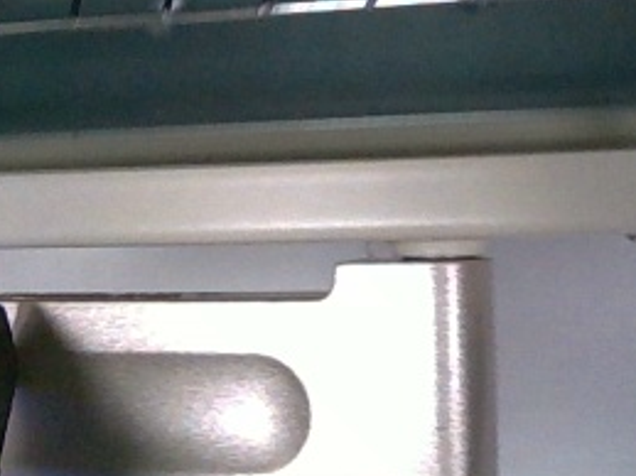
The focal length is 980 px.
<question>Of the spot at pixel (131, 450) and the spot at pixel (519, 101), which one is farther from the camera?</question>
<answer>The spot at pixel (519, 101).</answer>
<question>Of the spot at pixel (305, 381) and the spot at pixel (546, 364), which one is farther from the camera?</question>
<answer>The spot at pixel (546, 364).</answer>
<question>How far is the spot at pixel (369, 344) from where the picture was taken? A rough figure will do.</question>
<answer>Around 103 millimetres.</answer>
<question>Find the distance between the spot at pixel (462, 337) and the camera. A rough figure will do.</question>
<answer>Around 103 millimetres.</answer>
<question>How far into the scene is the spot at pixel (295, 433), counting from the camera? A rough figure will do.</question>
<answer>Around 102 millimetres.</answer>
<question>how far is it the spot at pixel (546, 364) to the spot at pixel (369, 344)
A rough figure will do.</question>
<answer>Around 164 millimetres.</answer>
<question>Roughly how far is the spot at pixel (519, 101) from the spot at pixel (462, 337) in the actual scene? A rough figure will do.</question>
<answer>Around 135 millimetres.</answer>
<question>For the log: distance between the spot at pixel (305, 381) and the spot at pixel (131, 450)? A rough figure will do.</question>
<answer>Around 19 millimetres.</answer>
